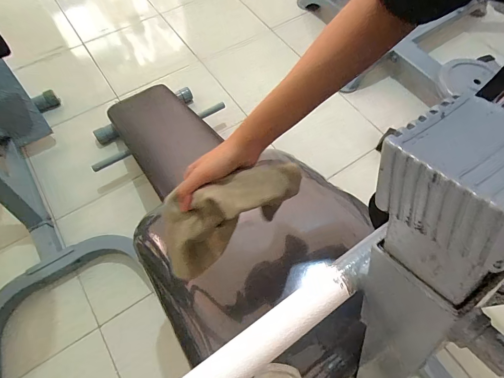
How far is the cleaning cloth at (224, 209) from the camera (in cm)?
36.9
